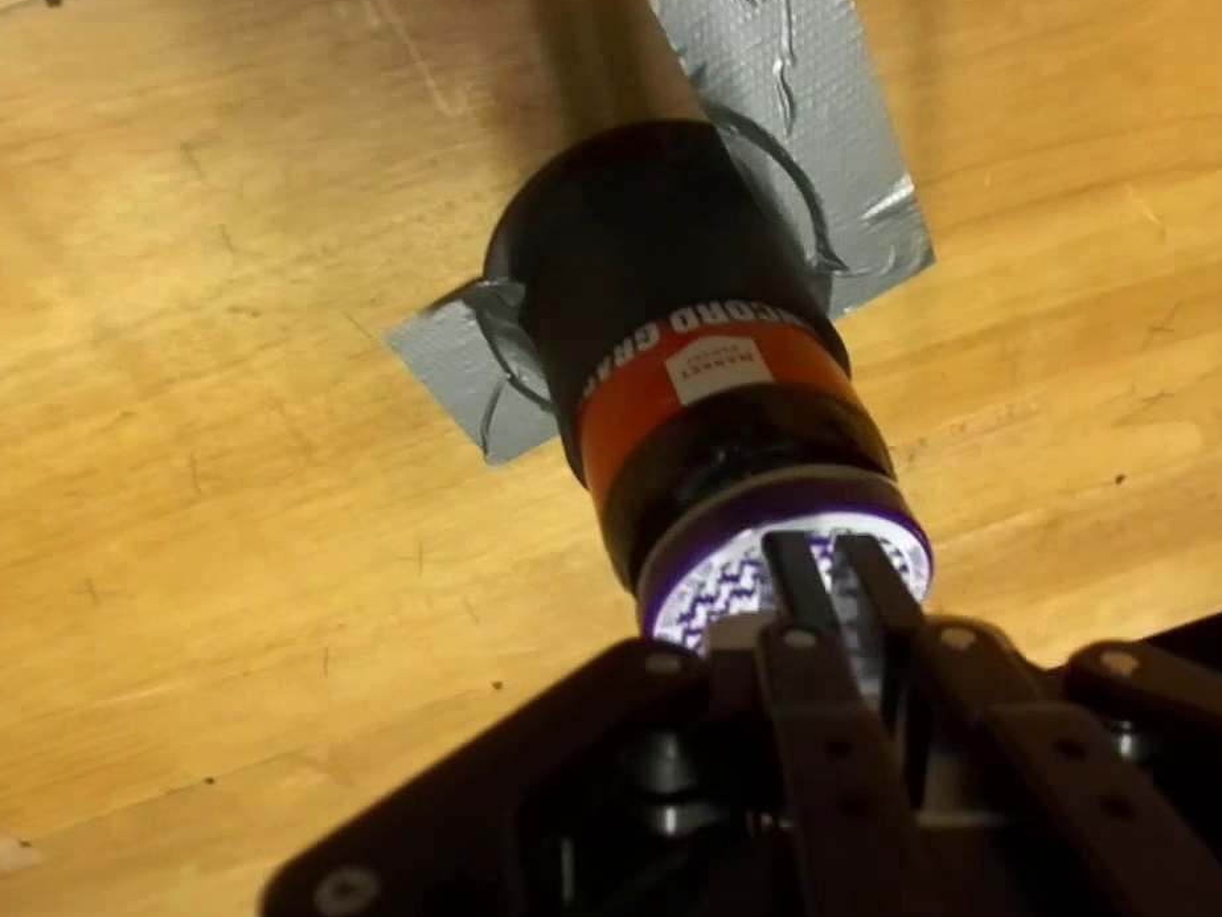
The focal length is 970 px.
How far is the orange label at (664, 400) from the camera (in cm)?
23.5
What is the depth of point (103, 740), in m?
0.397
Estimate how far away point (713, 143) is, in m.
0.278
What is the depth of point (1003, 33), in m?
0.280
